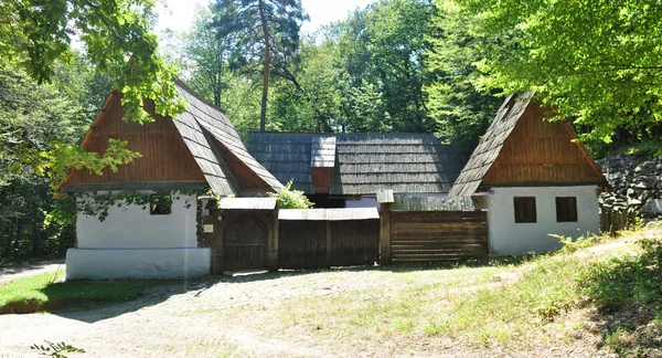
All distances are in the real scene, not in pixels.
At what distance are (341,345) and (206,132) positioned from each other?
12.4 meters

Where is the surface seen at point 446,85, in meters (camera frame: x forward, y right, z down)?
(24.31, 6.09, -4.92)

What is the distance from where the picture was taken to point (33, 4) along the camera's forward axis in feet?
17.1

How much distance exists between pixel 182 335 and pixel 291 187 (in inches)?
550

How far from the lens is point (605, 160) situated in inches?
711

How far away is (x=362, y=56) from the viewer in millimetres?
41812

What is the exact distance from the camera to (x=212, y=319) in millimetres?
8875

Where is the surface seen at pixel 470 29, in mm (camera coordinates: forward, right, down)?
(11570, 3507, -3757)

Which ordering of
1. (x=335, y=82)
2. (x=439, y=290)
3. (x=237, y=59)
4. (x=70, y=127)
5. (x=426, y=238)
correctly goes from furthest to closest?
(x=335, y=82) > (x=237, y=59) > (x=70, y=127) > (x=426, y=238) > (x=439, y=290)

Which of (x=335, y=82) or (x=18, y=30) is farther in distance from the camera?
(x=335, y=82)

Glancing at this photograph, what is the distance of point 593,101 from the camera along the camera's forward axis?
7.77 m

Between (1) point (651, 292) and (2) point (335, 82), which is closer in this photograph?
(1) point (651, 292)

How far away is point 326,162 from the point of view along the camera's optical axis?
21891 millimetres

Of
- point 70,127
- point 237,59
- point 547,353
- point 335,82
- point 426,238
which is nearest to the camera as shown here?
point 547,353

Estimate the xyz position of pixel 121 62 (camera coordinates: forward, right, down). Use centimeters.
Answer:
(596, -271, -151)

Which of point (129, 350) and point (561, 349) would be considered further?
point (129, 350)

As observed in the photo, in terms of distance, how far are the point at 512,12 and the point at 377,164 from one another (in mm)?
14664

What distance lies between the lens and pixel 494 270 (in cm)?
1190

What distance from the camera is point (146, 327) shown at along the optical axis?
337 inches

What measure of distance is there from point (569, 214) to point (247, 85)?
35.2m

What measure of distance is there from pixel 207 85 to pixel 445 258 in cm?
3507

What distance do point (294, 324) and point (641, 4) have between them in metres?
7.22

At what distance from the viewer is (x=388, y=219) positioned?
577 inches
